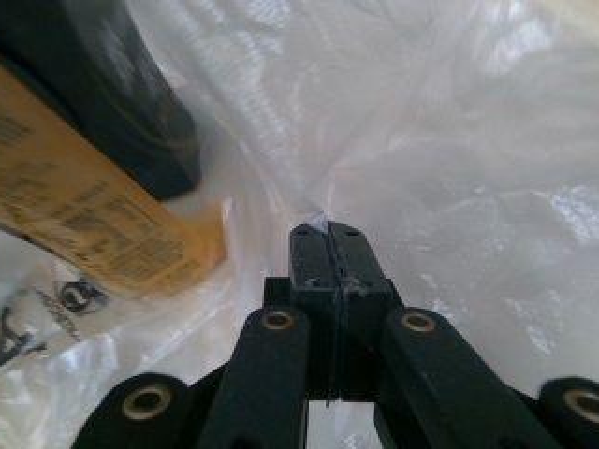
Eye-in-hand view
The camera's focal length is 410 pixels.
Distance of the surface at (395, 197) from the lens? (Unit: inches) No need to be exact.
5 in
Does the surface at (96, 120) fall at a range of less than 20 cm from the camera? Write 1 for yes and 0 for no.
1
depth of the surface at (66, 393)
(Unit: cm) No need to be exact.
11 cm
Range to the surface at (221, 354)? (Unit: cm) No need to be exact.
11 cm
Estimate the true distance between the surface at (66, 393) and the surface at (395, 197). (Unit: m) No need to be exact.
0.11 m
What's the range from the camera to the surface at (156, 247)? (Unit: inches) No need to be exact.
4 in
